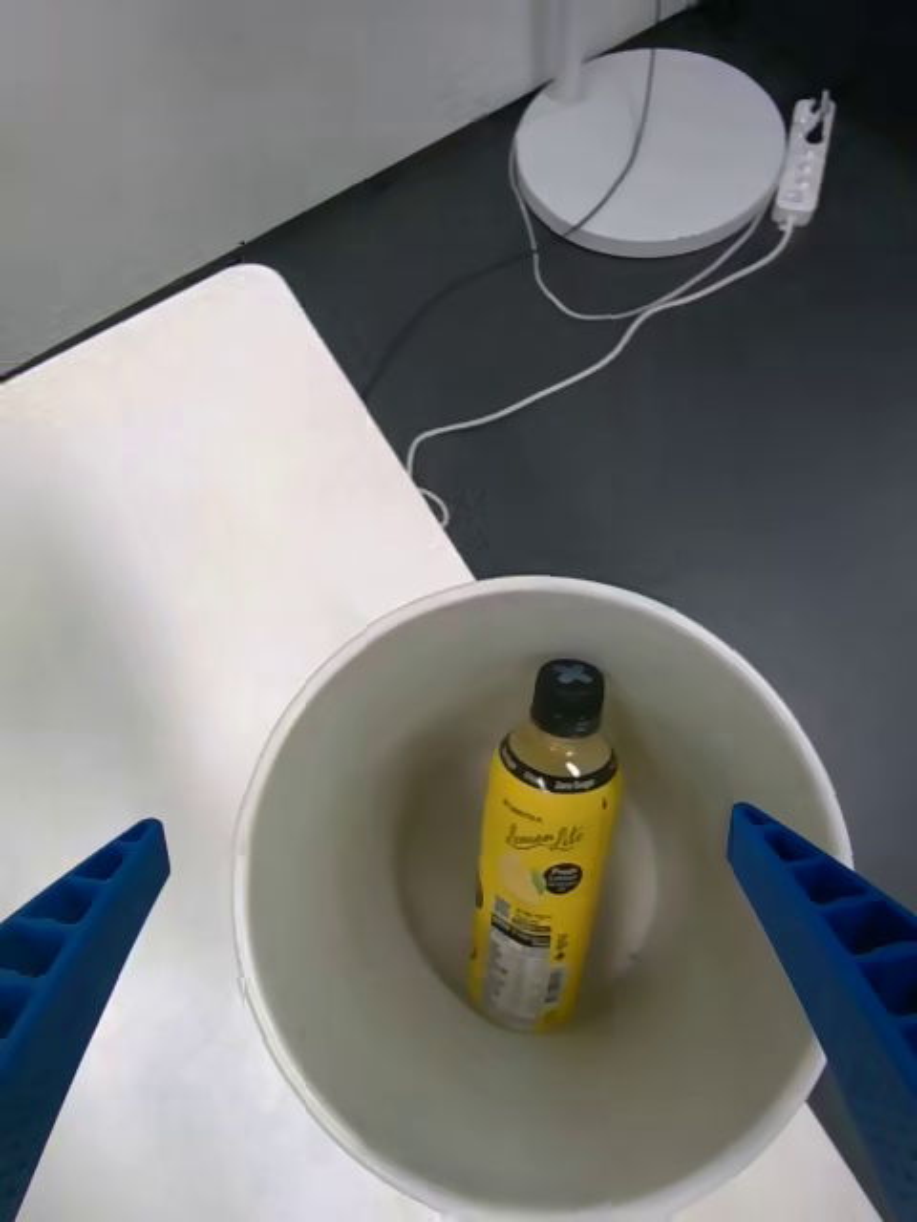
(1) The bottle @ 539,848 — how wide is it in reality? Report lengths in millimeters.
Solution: approximately 59 millimeters
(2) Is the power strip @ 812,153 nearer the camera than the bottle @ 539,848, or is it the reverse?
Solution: the bottle
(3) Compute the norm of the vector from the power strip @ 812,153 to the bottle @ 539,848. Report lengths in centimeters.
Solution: approximately 178 centimeters
